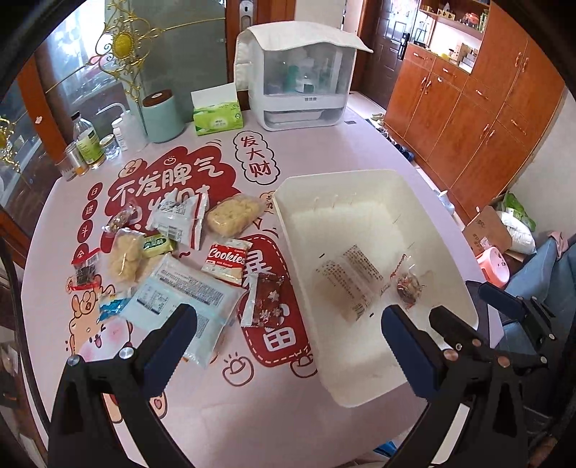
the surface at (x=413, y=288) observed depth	30.0 cm
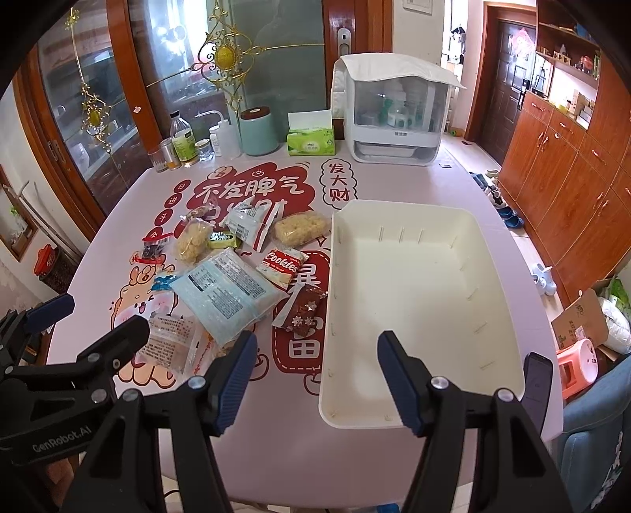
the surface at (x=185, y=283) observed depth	33.4 cm
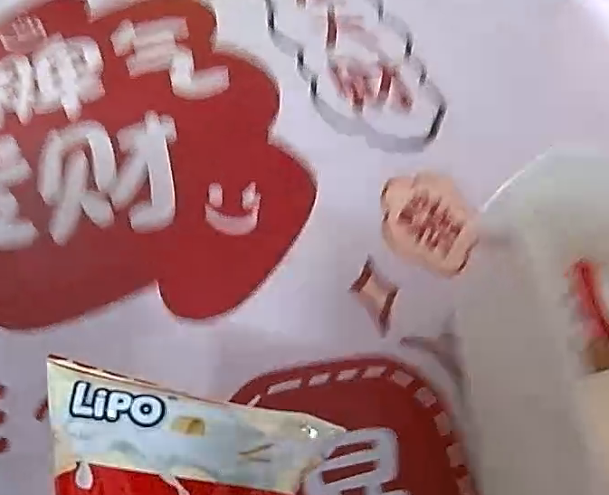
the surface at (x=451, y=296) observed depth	23.8 cm
